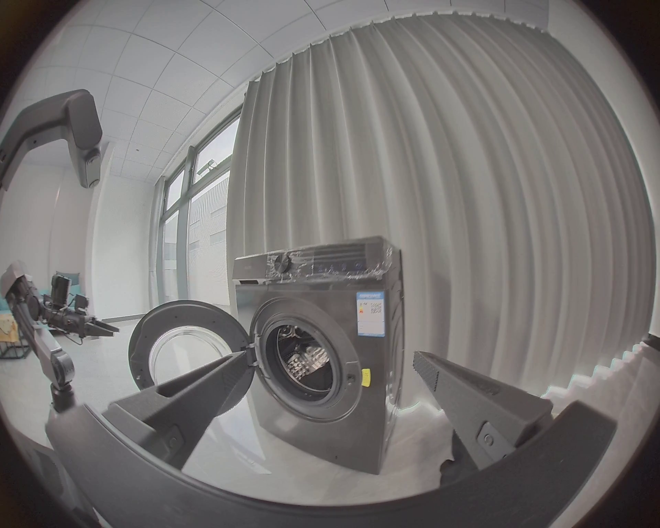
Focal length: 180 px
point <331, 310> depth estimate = 18.2 inches
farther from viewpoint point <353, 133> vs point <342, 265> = point <353, 133>
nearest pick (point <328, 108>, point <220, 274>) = point <328, 108>
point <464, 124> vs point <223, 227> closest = point <464, 124>
